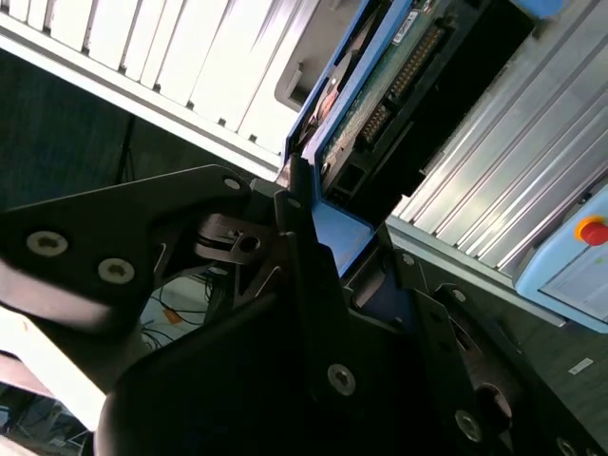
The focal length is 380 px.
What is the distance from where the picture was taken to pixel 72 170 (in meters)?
1.34

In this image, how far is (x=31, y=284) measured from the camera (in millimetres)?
64

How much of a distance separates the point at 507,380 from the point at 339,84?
0.15 metres

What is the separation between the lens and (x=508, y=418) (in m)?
0.10

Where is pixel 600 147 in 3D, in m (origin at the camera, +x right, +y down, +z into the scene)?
(0.361, -0.094, 0.451)

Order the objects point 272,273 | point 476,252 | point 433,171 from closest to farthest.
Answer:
point 272,273
point 433,171
point 476,252

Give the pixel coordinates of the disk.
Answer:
(357, 57)

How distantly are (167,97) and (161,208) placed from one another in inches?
15.09

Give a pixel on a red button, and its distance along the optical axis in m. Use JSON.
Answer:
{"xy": [591, 231], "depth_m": 0.447}

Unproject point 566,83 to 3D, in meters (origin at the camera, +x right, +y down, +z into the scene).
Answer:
(0.292, -0.157, 0.411)

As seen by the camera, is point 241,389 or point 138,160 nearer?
point 241,389

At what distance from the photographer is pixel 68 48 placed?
0.40m

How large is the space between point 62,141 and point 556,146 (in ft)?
4.67

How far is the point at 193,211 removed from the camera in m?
0.10

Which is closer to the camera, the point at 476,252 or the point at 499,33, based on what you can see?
the point at 499,33

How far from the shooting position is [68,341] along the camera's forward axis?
2.64 inches

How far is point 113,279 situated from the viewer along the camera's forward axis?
6.9 cm

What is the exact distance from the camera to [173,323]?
154.0cm
